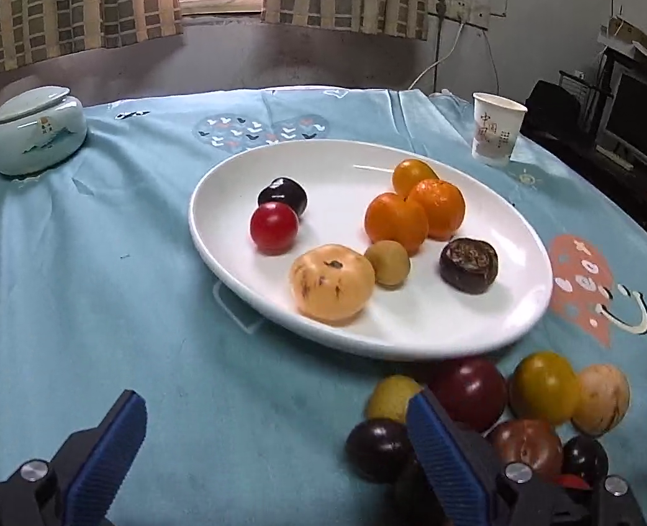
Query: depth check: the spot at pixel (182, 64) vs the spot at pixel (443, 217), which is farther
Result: the spot at pixel (182, 64)
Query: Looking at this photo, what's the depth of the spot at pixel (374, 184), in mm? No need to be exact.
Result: approx. 345 millimeters
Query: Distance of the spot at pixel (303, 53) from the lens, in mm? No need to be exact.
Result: approx. 990 millimeters
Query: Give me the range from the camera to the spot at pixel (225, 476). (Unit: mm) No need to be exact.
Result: approx. 138 millimeters
